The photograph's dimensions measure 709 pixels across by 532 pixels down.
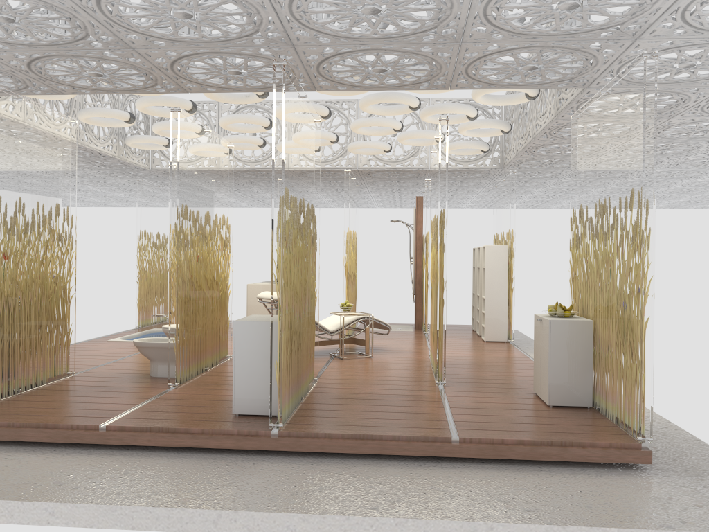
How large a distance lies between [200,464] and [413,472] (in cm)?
140

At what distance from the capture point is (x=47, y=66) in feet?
16.9

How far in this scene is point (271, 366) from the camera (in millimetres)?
4321

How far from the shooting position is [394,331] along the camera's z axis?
1069 centimetres

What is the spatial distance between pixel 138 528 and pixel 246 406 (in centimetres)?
141

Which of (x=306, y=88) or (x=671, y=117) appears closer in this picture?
(x=306, y=88)

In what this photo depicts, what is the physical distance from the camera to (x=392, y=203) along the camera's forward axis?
53.9ft

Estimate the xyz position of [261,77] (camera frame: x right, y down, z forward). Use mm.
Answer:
(-826, -1668, 5449)

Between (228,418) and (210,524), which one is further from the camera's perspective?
(228,418)

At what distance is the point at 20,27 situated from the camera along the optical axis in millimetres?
4267

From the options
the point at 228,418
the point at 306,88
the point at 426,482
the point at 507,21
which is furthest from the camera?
the point at 306,88

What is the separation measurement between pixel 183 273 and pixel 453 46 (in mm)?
3186

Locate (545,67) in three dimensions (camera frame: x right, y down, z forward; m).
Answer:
(1.56, -1.62, 5.01)

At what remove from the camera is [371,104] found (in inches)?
276

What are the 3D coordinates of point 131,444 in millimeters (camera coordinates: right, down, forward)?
(-1567, 1255, 4322)

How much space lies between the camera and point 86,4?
3873 mm

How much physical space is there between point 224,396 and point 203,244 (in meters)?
1.77

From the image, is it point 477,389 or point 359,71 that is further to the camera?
point 477,389

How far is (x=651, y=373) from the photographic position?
13.3 ft

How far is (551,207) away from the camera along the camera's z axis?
17.1 metres

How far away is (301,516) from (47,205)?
406 centimetres

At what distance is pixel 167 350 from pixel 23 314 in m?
1.36

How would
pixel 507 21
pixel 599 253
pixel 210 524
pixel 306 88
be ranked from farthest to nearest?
pixel 306 88 > pixel 599 253 > pixel 507 21 > pixel 210 524
